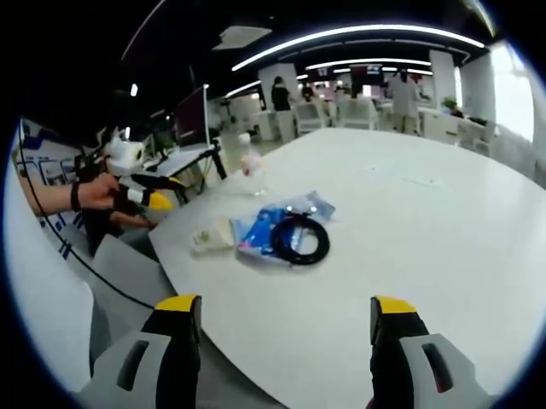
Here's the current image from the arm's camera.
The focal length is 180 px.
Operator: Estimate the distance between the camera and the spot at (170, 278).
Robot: around 0.33 metres
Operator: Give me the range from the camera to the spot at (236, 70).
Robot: around 3.80 metres
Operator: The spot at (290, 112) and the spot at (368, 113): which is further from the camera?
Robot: the spot at (290, 112)
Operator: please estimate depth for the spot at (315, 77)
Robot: around 2.64 metres
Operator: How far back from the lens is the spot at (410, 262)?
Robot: around 0.24 metres
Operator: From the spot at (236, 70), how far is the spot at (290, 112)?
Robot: around 2.78 metres
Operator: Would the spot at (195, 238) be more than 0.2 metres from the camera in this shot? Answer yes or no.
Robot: yes
